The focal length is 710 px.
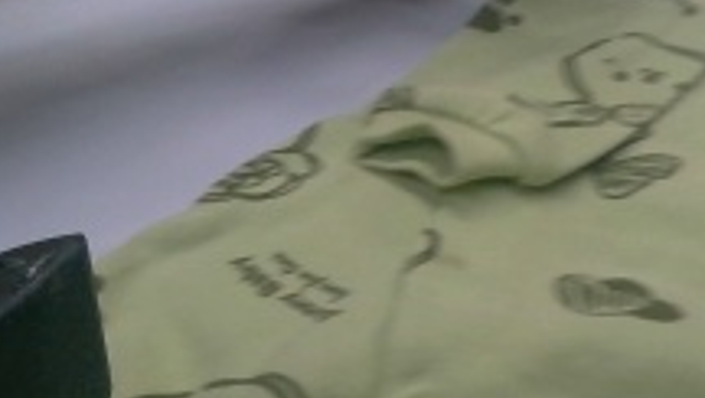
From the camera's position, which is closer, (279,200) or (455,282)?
(455,282)

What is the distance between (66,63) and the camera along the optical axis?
0.34m

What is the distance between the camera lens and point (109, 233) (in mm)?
248

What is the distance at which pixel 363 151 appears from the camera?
24.0 cm

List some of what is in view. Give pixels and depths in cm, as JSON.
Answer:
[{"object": "romper", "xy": [563, 285], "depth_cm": 19.4}]

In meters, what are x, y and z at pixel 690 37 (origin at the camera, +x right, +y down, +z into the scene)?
(0.136, -0.065, 0.284)

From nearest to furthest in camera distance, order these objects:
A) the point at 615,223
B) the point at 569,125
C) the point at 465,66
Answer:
the point at 615,223 → the point at 569,125 → the point at 465,66

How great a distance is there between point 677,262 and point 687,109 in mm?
83

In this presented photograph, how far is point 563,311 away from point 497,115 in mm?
92

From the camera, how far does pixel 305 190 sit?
23.2cm

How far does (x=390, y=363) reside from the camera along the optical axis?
0.584ft

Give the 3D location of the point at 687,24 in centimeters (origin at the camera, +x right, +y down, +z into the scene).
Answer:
(13.8, -7.2, 29.0)

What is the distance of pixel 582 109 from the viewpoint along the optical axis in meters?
0.26

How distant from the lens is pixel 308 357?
0.601ft

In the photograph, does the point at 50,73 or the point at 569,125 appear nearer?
the point at 569,125

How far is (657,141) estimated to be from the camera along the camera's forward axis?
238 mm

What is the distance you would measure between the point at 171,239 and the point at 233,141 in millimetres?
55

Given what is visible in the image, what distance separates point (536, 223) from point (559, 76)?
0.08 meters
